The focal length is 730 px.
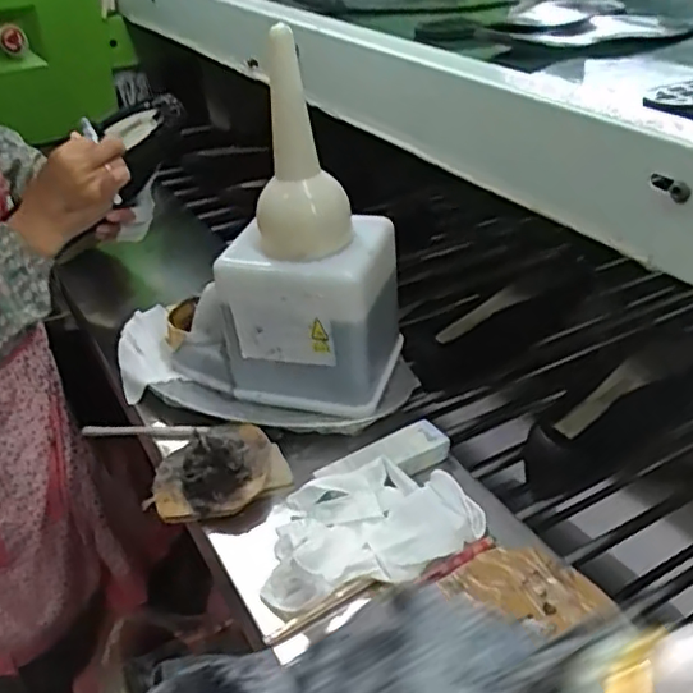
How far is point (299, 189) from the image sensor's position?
67.9 centimetres

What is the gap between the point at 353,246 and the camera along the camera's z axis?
70.1 cm

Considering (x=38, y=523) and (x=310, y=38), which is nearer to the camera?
(x=310, y=38)

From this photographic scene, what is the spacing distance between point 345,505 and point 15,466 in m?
0.536

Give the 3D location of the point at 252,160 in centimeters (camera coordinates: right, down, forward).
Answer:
(-17.6, -34.8, 136.9)

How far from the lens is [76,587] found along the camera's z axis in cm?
105.0

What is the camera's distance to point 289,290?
68.0cm

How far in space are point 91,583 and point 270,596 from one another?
59.4 centimetres

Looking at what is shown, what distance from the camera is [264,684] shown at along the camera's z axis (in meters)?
0.281

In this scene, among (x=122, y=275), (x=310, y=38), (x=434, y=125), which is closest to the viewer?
(x=434, y=125)

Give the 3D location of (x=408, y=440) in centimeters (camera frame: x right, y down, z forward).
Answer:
(5.9, 8.9, 69.4)

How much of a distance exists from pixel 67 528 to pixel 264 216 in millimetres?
560

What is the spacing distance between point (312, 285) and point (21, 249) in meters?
0.303

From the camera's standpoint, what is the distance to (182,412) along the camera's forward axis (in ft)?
2.506

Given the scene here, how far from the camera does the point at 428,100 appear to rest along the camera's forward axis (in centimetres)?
70.1

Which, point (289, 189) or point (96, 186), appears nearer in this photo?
point (289, 189)

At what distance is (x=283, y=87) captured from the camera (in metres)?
0.675

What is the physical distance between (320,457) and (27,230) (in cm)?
39.7

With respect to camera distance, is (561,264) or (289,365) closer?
(289,365)

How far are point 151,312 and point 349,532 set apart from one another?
410 millimetres

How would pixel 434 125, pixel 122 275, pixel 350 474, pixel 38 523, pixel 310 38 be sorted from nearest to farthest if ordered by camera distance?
pixel 350 474 < pixel 434 125 < pixel 310 38 < pixel 38 523 < pixel 122 275

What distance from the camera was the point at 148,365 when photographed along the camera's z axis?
0.817 meters

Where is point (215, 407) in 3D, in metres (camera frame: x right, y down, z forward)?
(-0.138, 0.064, 0.770)
